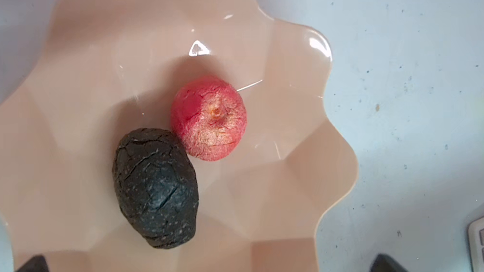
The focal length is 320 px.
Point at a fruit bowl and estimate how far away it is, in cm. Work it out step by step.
Position in the image: (134, 39)
Opposite edges: (0, 215), (339, 134)
Size in pixels = √((339 − 0)² + (215 − 134)²) = 349 px
Physical size ≈ 24.5 cm
Distance from the camera = focal length × physical size / size in pixels = 320 × 24.5 / 349 = 22.5 cm
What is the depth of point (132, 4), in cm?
21.4
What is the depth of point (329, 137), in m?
0.272
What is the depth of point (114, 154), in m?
0.242
